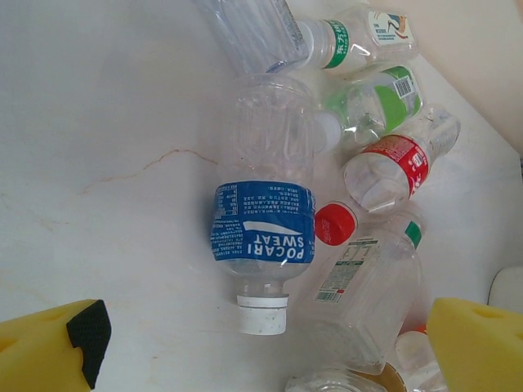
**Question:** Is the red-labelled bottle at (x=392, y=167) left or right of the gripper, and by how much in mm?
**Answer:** That's 106 mm right.

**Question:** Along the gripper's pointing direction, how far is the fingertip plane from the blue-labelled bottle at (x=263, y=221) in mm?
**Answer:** Roughly 89 mm ahead of the tips.

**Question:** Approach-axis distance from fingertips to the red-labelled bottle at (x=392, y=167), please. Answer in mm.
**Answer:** The red-labelled bottle at (x=392, y=167): 182 mm.

